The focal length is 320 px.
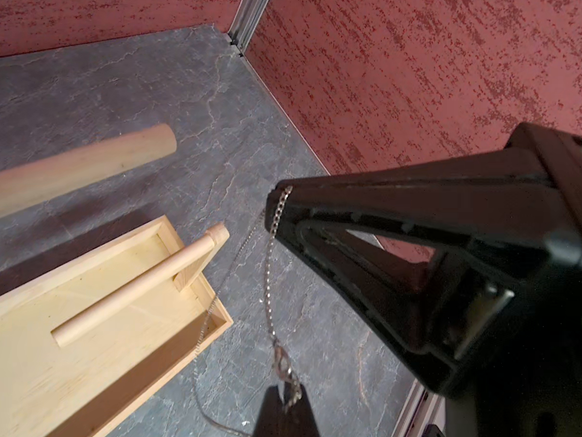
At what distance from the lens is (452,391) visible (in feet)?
0.333

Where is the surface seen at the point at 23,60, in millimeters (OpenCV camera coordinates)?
(-347, -191, 413)

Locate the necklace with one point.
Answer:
[267, 288]

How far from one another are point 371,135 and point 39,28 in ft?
1.727

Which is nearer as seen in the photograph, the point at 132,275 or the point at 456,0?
the point at 132,275

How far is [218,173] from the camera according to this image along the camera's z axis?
50.6 cm

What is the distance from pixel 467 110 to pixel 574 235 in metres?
0.503

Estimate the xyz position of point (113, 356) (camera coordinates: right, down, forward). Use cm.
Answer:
(-18.9, 13.8, 34.2)

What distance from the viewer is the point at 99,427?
314 mm

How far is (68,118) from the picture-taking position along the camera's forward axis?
41.6 cm

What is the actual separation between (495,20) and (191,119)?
451 millimetres

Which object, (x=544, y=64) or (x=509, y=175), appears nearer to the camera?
(x=509, y=175)

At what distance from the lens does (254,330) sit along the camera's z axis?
438 millimetres

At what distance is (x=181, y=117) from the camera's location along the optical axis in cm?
51.1

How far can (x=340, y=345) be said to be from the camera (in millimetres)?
500

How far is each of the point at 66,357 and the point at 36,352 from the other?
0.026 m

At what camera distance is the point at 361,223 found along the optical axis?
0.098 metres

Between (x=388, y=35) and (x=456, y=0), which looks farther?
(x=388, y=35)
